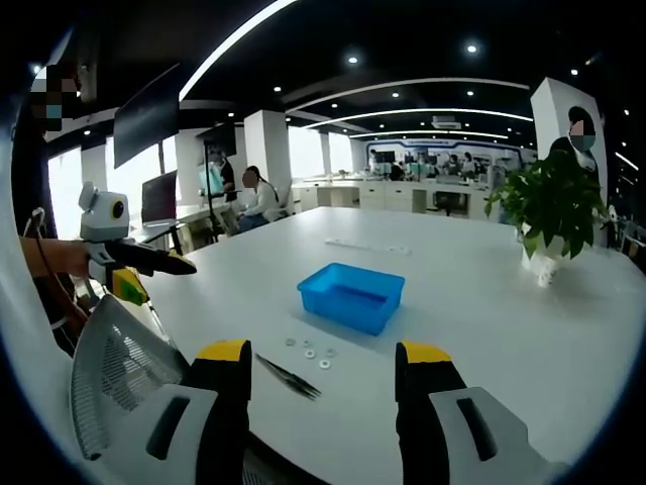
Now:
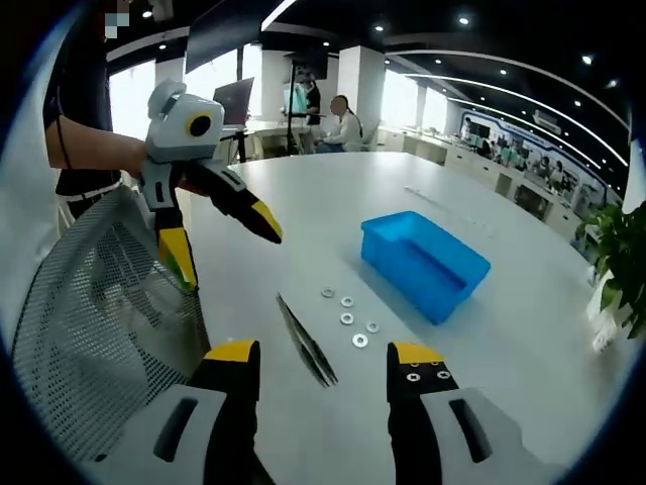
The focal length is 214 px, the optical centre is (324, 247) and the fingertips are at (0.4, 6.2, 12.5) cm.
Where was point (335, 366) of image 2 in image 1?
[314, 384]
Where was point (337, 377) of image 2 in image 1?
[320, 390]
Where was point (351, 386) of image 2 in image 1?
[332, 394]
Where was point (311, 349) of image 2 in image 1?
[294, 379]
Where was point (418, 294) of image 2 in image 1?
[355, 320]
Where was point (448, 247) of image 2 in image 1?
[369, 278]
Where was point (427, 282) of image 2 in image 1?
[359, 309]
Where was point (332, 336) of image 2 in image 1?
[304, 368]
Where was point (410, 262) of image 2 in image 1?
[342, 300]
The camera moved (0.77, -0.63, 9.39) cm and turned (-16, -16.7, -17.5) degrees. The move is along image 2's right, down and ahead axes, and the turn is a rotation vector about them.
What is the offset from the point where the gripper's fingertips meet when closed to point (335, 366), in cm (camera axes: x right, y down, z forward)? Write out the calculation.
In image 1: (314, 384)
Lens distortion: too large to triangulate
Depth ≈ 17.7 cm
Right of the camera ≈ 1.0 cm
Down from the camera ≈ 11.1 cm
Offset = (right, down, depth) − fingertips = (1.0, 11.1, 17.7) − (0.4, 6.2, 12.5) = (0.6, 4.9, 5.2) cm
Would closing now pinch that exact spot? no
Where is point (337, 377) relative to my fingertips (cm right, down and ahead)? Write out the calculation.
In image 1: (320, 390)
Lens distortion: too large to triangulate
Depth ≈ 16.8 cm
Right of the camera ≈ 1.2 cm
Down from the camera ≈ 11.8 cm
Offset = (right, down, depth) − fingertips = (1.2, 11.8, 16.8) − (0.4, 6.2, 12.5) = (0.8, 5.6, 4.3) cm
Would closing now pinch that exact spot? no
